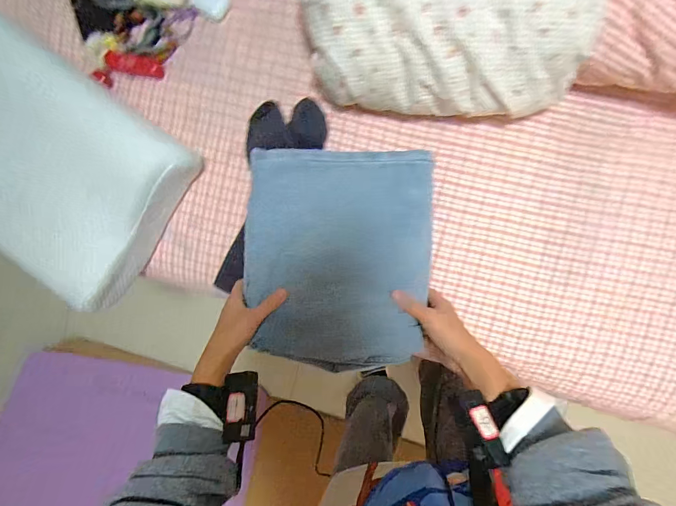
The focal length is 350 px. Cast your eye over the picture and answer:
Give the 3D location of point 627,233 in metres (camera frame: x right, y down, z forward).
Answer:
(0.397, -0.027, 0.483)

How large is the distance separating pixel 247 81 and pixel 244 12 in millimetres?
100

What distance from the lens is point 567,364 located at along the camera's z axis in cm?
50.7

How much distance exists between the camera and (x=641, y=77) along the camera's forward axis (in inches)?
16.37

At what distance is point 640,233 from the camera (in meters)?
0.48

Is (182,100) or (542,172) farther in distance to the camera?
(182,100)

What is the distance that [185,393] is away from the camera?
14.97 inches

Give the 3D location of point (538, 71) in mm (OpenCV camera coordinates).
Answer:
(227, -206, 399)

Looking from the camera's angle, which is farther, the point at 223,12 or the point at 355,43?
the point at 223,12

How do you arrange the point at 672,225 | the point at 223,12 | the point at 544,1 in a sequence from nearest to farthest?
the point at 544,1 → the point at 672,225 → the point at 223,12

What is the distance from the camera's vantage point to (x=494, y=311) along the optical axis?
512 millimetres

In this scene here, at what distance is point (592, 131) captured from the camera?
485 mm

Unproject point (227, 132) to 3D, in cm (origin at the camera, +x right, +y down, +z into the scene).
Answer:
(-16.8, -18.4, 53.8)

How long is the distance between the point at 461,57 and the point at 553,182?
0.727 ft

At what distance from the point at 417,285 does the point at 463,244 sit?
0.10 meters

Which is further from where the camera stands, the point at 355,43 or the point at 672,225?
the point at 672,225

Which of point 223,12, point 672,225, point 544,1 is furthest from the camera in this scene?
point 223,12

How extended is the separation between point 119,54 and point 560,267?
73.3cm

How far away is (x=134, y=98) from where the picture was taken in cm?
54.9

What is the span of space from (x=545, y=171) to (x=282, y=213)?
0.37 meters

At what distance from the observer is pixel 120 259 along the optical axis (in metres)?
0.53

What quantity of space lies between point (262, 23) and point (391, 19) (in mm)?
230

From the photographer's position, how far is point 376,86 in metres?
0.44
